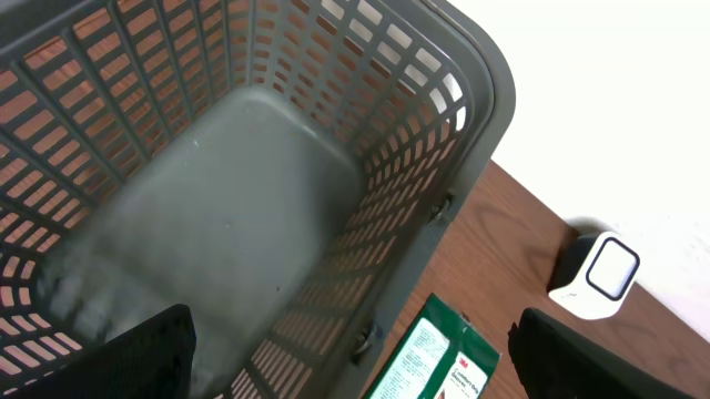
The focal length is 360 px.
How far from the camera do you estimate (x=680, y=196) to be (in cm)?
49.6

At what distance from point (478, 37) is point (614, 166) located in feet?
1.25

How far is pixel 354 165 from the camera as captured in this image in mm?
531

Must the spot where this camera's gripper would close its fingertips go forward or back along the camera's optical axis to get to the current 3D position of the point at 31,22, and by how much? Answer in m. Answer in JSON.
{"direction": "forward", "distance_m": 0.121}

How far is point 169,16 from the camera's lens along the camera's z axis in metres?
0.31

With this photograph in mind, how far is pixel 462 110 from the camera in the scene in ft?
1.00

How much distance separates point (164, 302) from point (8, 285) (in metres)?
0.14

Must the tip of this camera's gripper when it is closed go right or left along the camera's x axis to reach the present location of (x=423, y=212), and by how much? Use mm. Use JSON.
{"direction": "right", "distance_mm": 44}

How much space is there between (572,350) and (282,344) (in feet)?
1.00

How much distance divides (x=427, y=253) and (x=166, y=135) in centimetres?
36.0

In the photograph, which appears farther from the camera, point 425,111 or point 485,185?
point 485,185

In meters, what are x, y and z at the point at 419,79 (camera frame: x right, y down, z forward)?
(0.056, -0.109, 0.324)

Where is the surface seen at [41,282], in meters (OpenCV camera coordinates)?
(-0.335, 0.087, 0.378)

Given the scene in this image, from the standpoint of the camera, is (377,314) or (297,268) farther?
(297,268)

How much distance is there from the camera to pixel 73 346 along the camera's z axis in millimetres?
374

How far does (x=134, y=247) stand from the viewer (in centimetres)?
41.8

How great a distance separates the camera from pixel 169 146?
455 millimetres

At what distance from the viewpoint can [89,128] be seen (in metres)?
0.32

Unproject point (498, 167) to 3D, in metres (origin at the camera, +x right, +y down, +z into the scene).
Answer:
(0.250, -0.057, 0.637)

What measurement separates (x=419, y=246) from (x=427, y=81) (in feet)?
0.55

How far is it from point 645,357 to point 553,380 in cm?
73.2

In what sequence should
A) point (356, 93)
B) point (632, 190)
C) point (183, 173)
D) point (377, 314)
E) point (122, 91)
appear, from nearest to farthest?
1. point (377, 314)
2. point (122, 91)
3. point (356, 93)
4. point (183, 173)
5. point (632, 190)

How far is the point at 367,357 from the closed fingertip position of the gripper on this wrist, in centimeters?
10.6

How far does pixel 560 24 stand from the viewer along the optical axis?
0.43 m

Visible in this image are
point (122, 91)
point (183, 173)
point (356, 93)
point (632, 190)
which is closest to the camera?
point (122, 91)

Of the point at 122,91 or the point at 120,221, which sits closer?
the point at 122,91

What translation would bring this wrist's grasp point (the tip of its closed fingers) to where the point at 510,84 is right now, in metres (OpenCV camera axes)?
(0.115, -0.120, 0.172)
